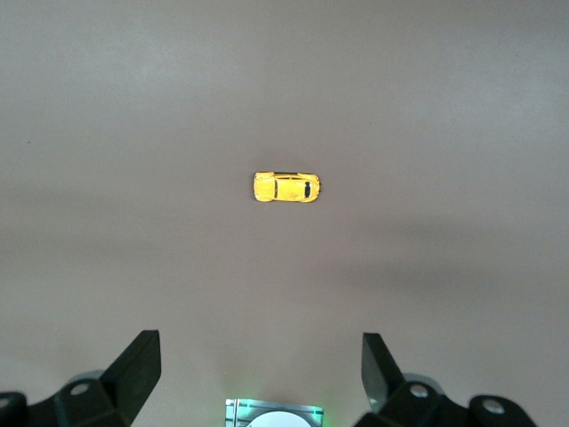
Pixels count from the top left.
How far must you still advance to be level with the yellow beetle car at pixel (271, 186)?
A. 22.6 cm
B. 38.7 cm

B

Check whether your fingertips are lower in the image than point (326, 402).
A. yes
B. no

B

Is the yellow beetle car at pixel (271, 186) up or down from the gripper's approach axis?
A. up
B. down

A

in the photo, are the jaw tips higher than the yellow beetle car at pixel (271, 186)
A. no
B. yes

A

